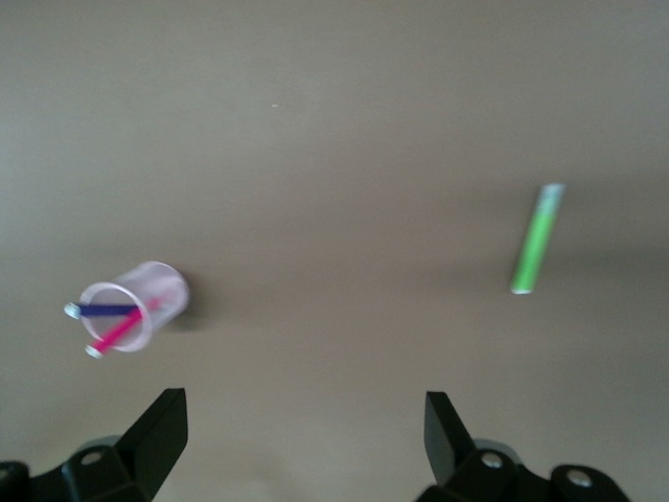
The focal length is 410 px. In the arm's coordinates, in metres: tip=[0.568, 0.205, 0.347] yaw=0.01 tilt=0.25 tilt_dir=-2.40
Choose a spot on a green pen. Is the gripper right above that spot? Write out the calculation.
Green pen: pixel (545, 217)
Spot straight below the gripper: (379, 221)
Gap right in the image ≈ 0.187 m
Gap up in the image ≈ 0.011 m
Image right, in the arm's axes = (cos(yaw), sin(yaw)) = (cos(0.01), sin(0.01)) = (1.000, 0.010)
Image up, in the arm's axes = (-sin(yaw), cos(yaw)) = (-0.010, 1.000)
Move = gap right * image right + gap up * image up = 0.187 * (1.000, 0.010) + 0.011 * (-0.010, 1.000) = (0.187, 0.013) m
Target = tip + move = (0.568, 0.205) + (0.187, 0.013) = (0.755, 0.218) m
Distance to move = sqrt(0.187^2 + 0.013^2) = 0.187 m
Lined up (within 0.02 m)? 0.187 >= 0.02, so no
